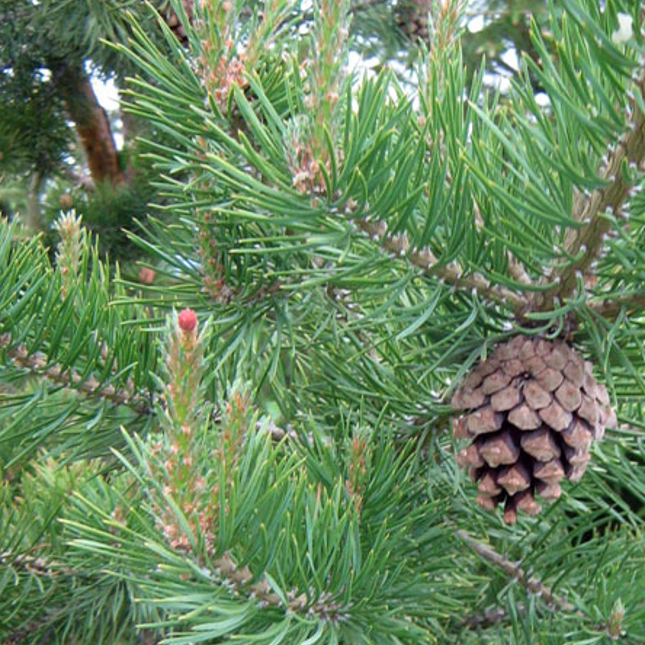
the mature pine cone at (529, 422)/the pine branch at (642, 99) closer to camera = pine branch
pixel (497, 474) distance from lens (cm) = 39
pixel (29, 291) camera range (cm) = 43
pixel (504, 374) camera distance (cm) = 39
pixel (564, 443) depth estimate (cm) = 38
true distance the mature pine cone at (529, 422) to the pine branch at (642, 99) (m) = 0.10
